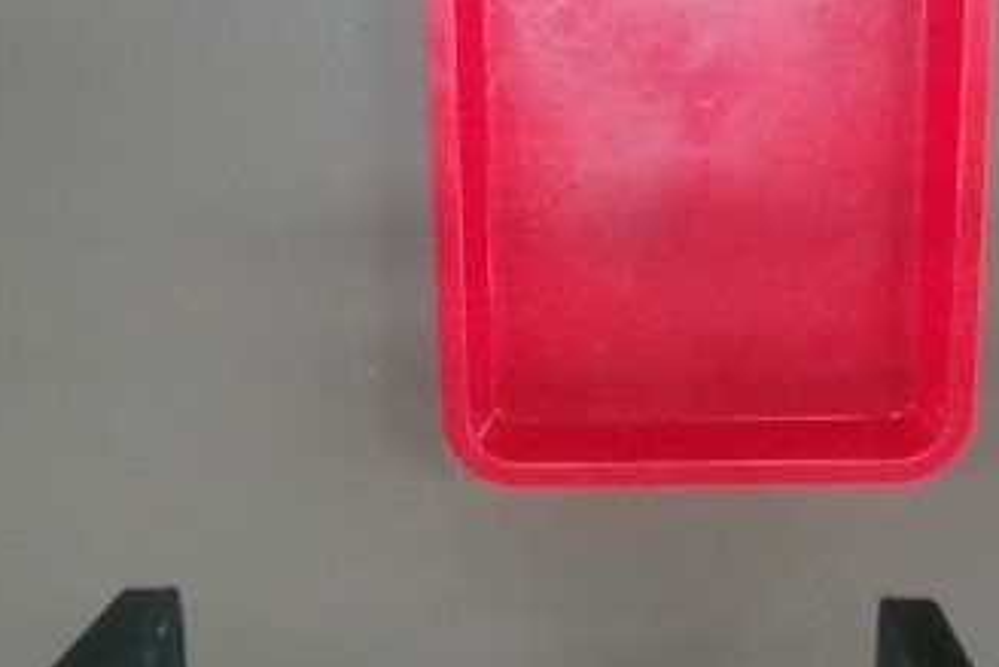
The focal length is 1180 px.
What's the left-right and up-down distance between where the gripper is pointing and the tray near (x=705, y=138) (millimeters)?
You'd go 57 millimeters right and 38 millimeters up.
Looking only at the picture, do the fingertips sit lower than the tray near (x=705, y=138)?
Yes.
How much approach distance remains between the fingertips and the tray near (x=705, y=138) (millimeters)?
430 millimeters in the pointing direction.
